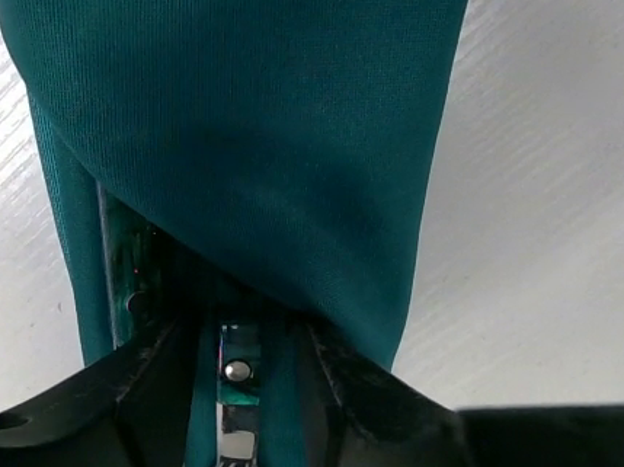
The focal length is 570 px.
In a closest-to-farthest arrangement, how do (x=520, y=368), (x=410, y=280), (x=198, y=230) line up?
1. (x=198, y=230)
2. (x=410, y=280)
3. (x=520, y=368)

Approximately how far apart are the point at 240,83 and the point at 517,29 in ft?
0.203

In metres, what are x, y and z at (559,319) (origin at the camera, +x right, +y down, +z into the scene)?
(0.071, 0.025, 0.170)

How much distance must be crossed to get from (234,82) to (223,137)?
0.46 inches

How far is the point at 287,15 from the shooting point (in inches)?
4.33

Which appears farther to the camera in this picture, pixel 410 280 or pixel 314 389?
pixel 410 280

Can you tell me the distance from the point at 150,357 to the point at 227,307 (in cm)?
4.2

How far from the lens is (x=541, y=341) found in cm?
17.3

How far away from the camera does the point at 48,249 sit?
139 millimetres

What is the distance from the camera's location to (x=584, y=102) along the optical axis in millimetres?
138

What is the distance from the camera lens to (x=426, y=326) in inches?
6.50

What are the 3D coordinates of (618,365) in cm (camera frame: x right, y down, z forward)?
(9.5, 4.1, 18.2)

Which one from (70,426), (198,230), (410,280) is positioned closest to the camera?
(70,426)

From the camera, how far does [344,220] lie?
13.4 centimetres

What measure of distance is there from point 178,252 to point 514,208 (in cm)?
8.6

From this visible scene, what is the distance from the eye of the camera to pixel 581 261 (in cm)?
16.1

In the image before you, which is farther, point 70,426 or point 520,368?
point 520,368

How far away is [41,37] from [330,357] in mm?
81

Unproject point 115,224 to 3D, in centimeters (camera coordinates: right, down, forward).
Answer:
(-4.5, -0.2, 12.6)

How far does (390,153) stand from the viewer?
130 millimetres

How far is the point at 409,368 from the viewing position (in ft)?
0.565

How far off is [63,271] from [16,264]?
0.038 feet
